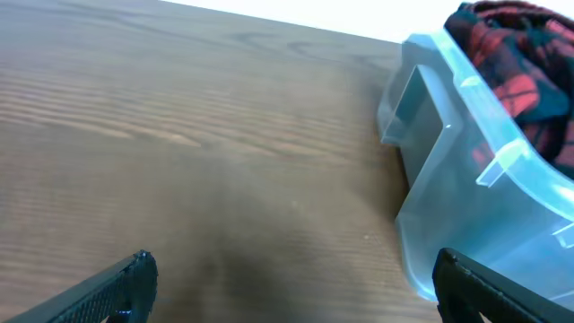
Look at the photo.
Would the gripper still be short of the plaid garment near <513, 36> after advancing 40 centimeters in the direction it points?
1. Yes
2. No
2. No
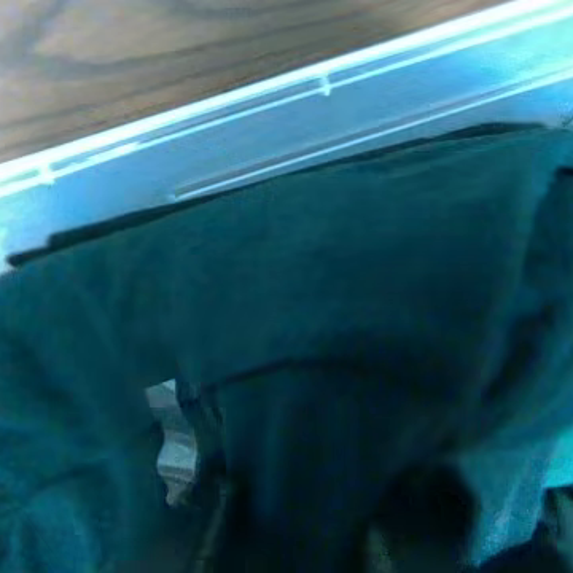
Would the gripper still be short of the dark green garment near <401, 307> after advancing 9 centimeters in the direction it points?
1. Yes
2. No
2. No
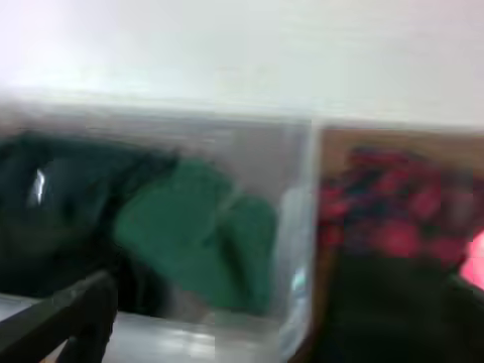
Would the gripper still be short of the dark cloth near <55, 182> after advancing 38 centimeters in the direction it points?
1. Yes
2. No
2. No
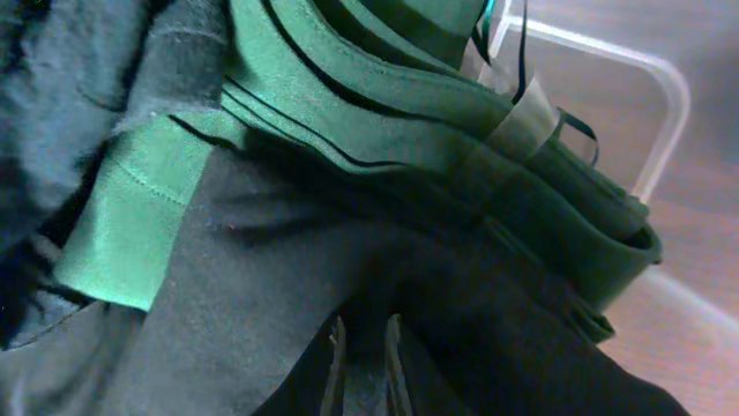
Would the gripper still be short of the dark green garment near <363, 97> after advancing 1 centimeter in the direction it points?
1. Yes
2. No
1. Yes
